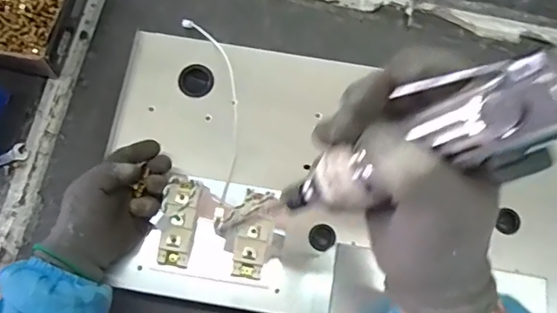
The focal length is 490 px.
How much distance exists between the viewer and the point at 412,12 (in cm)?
69.9

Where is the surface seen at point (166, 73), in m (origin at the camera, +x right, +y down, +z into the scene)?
(-0.136, -0.099, 0.587)

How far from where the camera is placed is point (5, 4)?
2.080 ft

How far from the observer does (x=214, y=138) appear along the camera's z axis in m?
0.571

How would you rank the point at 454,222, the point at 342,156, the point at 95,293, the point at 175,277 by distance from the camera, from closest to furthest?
the point at 454,222, the point at 342,156, the point at 95,293, the point at 175,277

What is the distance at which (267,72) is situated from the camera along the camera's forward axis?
1.875ft

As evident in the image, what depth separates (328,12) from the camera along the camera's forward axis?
69.8cm

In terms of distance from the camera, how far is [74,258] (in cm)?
45.6

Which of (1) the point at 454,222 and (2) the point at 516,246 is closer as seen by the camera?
(1) the point at 454,222

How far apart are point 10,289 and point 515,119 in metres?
0.415

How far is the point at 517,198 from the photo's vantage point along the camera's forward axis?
59.4 centimetres

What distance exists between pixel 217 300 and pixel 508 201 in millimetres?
361

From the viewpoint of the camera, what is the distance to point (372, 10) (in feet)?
2.305

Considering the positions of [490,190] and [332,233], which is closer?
[490,190]

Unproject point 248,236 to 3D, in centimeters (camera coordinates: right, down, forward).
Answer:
(-3.2, 8.4, 50.8)

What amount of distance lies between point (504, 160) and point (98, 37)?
578 millimetres

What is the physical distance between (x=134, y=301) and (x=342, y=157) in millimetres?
385

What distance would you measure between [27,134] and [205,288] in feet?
1.021

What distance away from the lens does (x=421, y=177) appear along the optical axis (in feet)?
0.777

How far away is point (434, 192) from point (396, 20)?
0.512m

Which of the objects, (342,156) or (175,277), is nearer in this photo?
(342,156)

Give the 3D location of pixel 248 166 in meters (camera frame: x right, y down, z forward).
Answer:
(-0.035, 0.012, 0.567)

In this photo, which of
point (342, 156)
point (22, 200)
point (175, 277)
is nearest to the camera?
point (342, 156)
